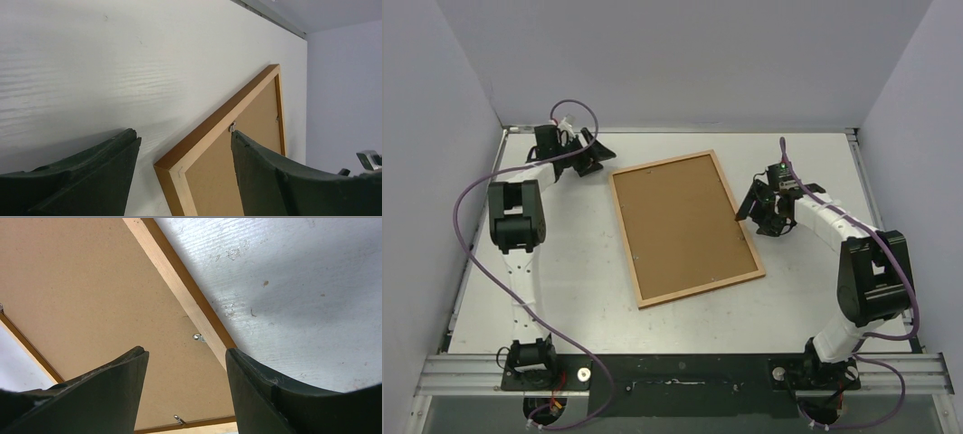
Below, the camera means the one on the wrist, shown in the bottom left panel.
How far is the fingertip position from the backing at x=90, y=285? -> 15.2 cm
